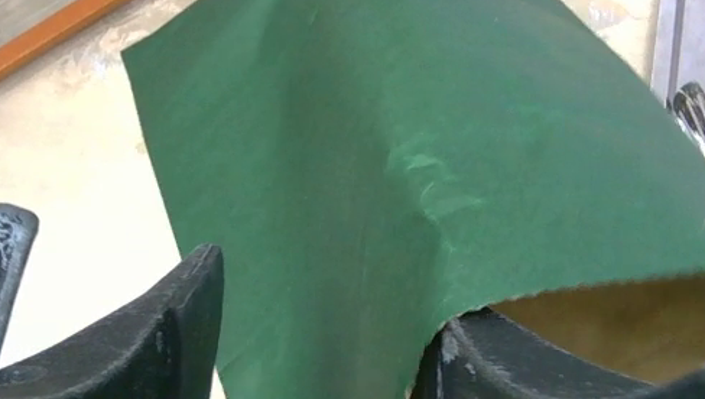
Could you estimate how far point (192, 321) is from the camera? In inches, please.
Roughly 4 inches from the viewpoint.
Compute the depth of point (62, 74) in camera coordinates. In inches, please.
Estimated at 19 inches.
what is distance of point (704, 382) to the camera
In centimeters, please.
It's 4 centimeters away.
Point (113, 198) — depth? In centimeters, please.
Estimated at 46 centimeters.
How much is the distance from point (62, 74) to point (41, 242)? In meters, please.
Straight line: 0.14 meters.
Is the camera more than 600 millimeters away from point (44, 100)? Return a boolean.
false
